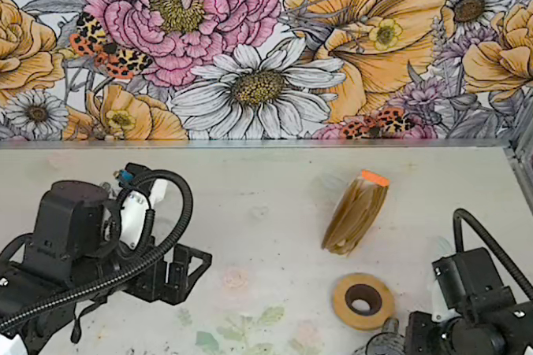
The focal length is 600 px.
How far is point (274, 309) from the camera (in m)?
1.00
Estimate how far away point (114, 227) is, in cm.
70.8
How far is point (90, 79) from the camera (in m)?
1.17
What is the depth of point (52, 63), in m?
1.14
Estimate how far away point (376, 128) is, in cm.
127.3
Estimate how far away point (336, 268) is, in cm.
107.2
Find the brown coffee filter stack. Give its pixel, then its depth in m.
(356, 208), 1.047 m
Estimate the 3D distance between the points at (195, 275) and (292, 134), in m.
0.65
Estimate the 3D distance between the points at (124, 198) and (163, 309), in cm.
39.2
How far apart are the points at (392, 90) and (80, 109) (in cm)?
63.0
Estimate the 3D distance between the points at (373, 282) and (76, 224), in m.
0.62
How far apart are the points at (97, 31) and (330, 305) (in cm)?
63.7
